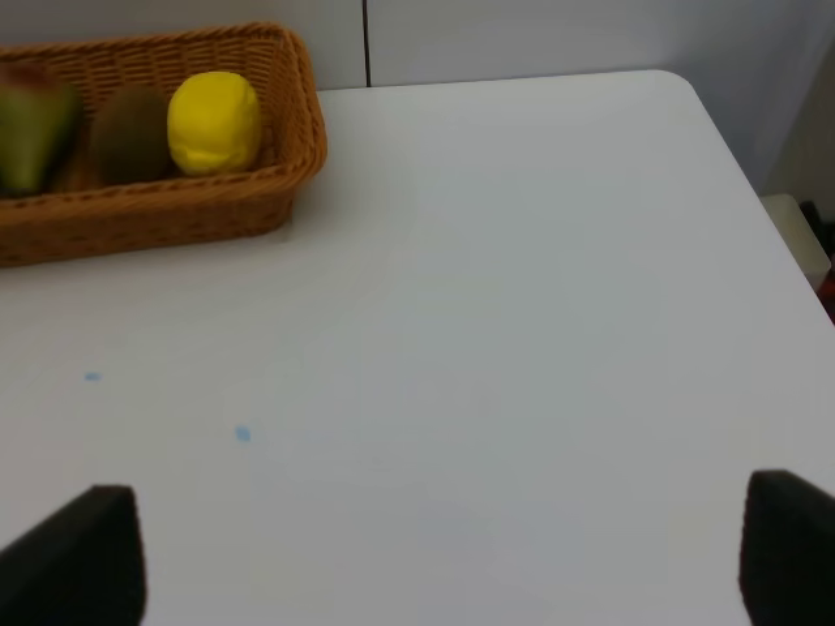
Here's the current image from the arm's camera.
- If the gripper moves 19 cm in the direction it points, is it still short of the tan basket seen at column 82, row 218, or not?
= Yep.
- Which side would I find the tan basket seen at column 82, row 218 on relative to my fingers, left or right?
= left
